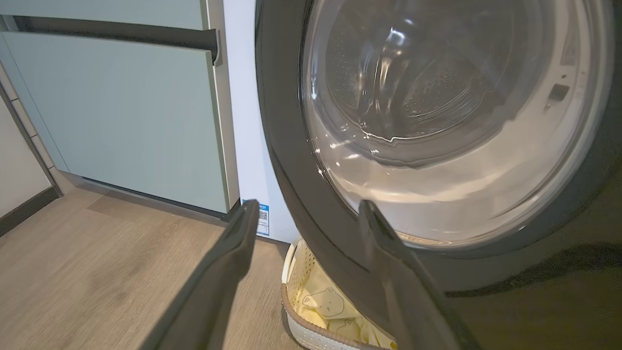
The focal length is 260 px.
range to the spot at [427, 40]: 344mm.
the spot at [208, 9] to the spot at [417, 135] dist: 386mm.
range to the spot at [190, 167]: 576mm.
farther one between the spot at [451, 133] and the spot at [489, 46]: The spot at [451, 133].
direct distance the spot at [190, 167]–the spot at [451, 133]: 533mm.
the spot at [208, 9] distance from lens: 377mm.
dist the spot at [489, 46] to the spot at [436, 47]: 65mm.
nearest pick (the spot at [436, 47], the spot at [417, 135]): The spot at [436, 47].
